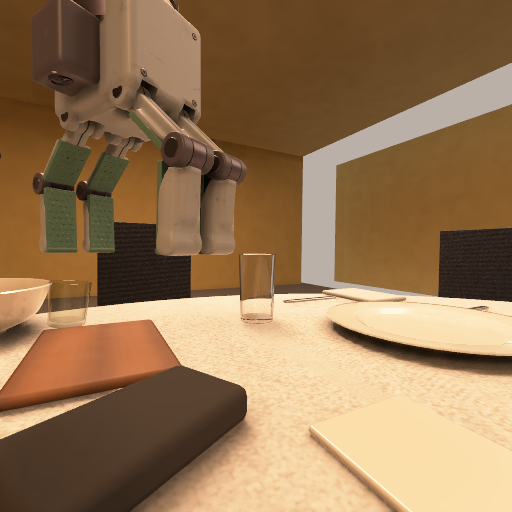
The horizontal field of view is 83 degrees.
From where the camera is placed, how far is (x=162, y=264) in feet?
4.844

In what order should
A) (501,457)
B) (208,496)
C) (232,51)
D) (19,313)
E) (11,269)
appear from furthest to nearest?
1. (11,269)
2. (232,51)
3. (19,313)
4. (501,457)
5. (208,496)

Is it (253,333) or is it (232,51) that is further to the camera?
(232,51)

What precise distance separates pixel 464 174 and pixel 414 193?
94.8 centimetres

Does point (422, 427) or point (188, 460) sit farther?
point (422, 427)

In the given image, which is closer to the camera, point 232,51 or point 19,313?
point 19,313

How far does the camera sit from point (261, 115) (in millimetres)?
5033

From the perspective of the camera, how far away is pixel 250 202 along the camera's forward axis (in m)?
6.592

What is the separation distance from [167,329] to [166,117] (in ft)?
1.233

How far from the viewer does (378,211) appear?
675.2cm

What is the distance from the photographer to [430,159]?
5.680 meters

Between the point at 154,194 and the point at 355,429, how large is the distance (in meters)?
5.931

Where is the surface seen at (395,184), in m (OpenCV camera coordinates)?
(3.070, -1.574, 6.359)

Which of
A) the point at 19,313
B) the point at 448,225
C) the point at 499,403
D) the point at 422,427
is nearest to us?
the point at 422,427

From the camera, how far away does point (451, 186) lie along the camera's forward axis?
5.339 meters

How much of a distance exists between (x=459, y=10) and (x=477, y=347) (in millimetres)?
3874

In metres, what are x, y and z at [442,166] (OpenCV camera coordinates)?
(3.537, -1.697, 5.480)

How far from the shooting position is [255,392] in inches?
10.32

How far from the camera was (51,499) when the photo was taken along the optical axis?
11.8 centimetres

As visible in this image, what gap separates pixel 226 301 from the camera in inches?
27.92

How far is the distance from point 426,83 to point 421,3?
1.533 meters

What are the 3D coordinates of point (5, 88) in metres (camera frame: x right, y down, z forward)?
(-3.695, -2.471, 4.261)

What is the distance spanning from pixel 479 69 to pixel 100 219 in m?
5.136
